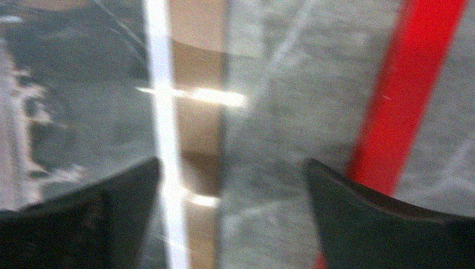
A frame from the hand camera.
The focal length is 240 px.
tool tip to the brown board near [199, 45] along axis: 59 millimeters.
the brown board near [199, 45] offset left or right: Left 21 millimeters.
